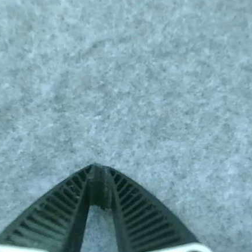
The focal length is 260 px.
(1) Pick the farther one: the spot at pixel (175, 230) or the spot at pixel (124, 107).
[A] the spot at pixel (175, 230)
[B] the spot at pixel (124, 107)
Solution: [B] the spot at pixel (124, 107)
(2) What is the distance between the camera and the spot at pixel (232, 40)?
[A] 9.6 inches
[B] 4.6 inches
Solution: [B] 4.6 inches
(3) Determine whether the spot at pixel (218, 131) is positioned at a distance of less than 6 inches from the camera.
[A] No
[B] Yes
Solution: [B] Yes
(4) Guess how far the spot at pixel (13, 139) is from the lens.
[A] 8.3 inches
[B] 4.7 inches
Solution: [B] 4.7 inches
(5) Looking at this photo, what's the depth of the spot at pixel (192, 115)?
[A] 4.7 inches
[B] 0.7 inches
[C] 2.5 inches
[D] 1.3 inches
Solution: [A] 4.7 inches
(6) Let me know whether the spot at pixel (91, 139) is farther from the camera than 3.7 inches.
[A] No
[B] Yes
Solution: [B] Yes
